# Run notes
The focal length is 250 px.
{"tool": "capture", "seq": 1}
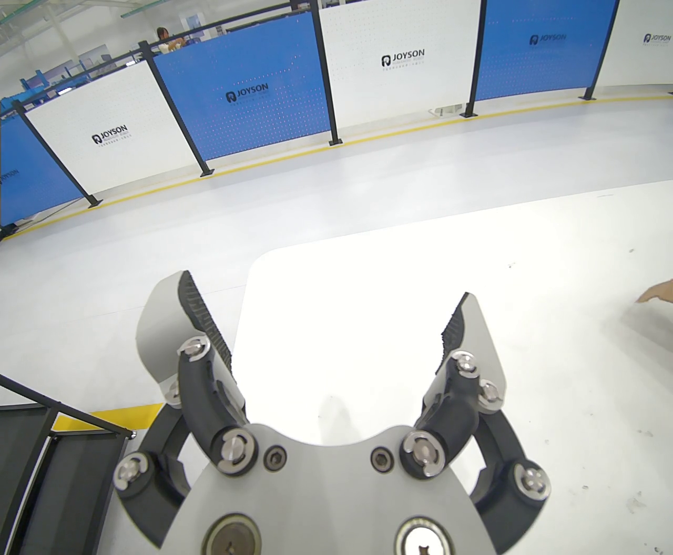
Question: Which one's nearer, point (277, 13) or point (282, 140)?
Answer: point (277, 13)

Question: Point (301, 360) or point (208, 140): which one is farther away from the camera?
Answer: point (208, 140)

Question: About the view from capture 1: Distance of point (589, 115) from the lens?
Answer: roughly 214 cm

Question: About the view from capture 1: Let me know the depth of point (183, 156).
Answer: roughly 241 cm

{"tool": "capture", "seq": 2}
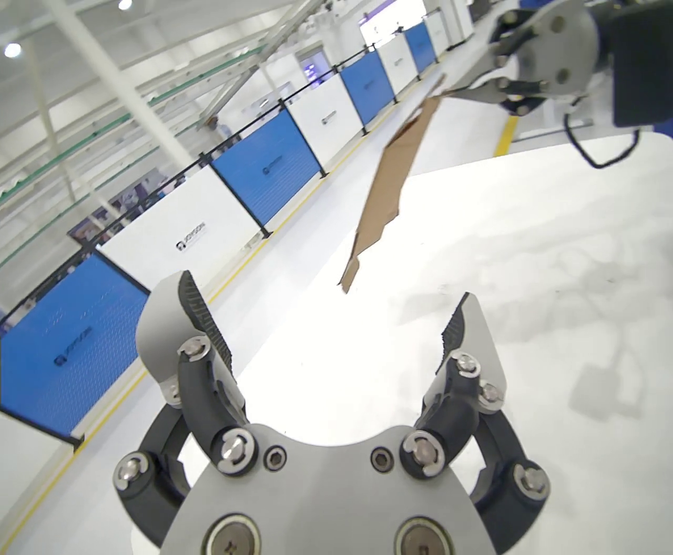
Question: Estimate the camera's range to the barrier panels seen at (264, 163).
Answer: roughly 313 cm

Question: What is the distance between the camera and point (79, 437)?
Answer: roughly 203 cm

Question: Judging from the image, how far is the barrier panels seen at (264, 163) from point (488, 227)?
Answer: roughly 324 cm

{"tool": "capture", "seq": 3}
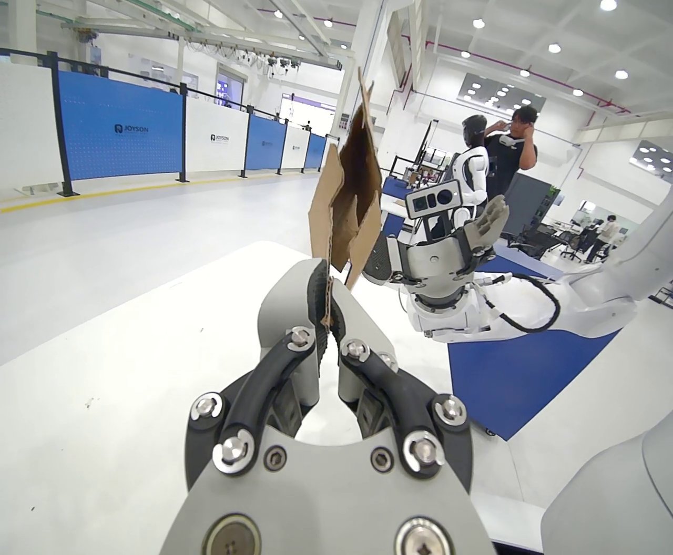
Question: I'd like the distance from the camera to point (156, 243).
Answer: roughly 193 cm

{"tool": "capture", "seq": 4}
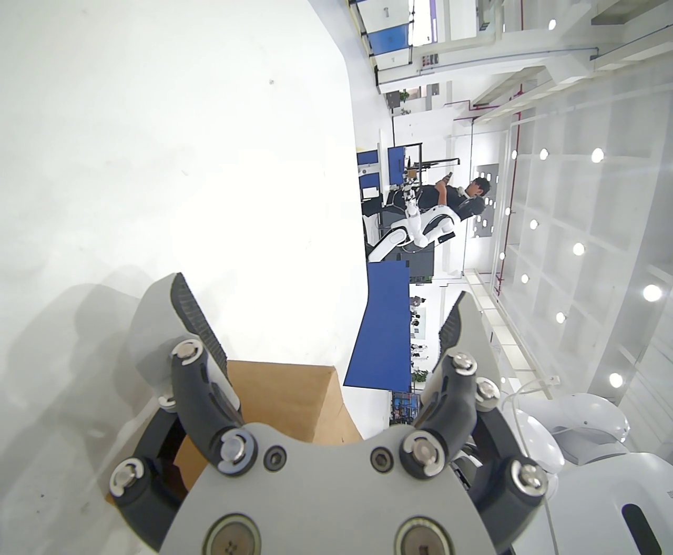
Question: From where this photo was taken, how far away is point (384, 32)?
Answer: roughly 409 cm

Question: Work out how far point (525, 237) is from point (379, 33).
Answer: roughly 518 cm

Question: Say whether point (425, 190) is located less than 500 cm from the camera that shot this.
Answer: yes

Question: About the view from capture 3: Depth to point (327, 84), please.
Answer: roughly 611 cm

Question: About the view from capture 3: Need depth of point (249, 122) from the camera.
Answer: roughly 400 cm

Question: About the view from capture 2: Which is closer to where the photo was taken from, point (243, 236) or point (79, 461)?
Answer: point (79, 461)

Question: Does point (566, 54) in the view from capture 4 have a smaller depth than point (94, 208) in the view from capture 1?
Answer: no

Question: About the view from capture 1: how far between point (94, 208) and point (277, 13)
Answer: roughly 261 cm

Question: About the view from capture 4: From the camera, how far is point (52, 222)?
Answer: roughly 8 cm

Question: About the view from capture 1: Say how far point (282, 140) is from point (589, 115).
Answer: roughly 300 cm

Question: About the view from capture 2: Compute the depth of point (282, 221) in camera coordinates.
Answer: roughly 347 cm

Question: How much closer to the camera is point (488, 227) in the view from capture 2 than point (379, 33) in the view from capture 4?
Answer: 369 cm

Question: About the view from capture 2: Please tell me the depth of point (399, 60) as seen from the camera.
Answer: roughly 451 cm

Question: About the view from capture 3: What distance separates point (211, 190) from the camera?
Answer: roughly 338 cm

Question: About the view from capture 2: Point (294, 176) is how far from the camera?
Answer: roughly 346 cm

